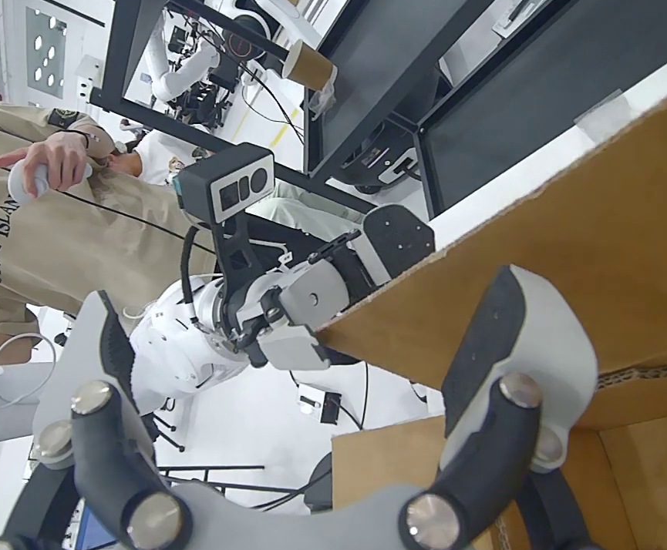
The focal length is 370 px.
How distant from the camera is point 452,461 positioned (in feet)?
0.23

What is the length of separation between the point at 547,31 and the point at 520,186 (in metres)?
0.47

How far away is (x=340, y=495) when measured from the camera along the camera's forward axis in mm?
290

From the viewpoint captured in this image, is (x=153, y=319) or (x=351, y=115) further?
(x=351, y=115)

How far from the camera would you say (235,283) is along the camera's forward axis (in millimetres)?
274

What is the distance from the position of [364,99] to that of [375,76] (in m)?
0.04

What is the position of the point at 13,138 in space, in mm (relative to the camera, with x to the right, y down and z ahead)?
(-545, -228, 572)

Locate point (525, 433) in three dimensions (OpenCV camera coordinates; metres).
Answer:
(0.035, 0.029, 0.070)

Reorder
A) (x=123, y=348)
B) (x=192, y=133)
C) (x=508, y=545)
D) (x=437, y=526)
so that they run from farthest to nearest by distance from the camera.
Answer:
(x=192, y=133), (x=508, y=545), (x=123, y=348), (x=437, y=526)

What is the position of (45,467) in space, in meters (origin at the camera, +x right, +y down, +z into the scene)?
(-0.058, 0.040, 0.073)

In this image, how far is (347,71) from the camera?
24.83 inches

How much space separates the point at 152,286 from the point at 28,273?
7.70 inches

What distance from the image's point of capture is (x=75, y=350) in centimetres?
8.9

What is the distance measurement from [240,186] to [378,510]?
22.1 cm

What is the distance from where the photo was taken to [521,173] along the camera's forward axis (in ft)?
1.38

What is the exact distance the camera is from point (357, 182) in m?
1.33

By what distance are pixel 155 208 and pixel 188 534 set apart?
69.0 cm

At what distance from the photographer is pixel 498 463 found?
0.07 m

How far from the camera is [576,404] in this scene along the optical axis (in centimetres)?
7.9

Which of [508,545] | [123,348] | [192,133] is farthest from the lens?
[192,133]

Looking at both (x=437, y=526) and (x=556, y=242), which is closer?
(x=437, y=526)
